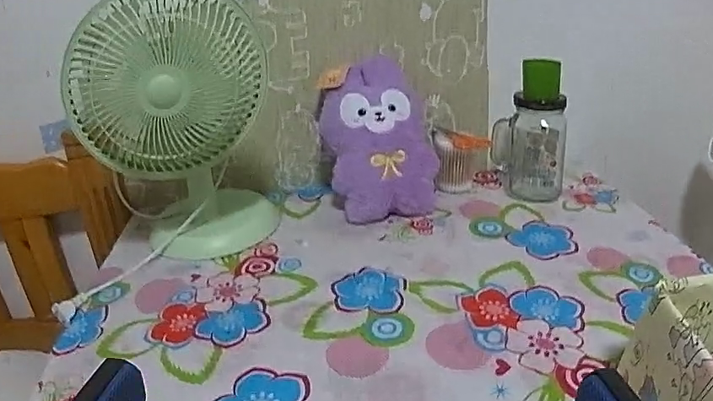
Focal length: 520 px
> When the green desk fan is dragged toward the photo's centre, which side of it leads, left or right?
Right.
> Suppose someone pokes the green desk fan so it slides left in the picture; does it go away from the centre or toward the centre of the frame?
Away from the centre.
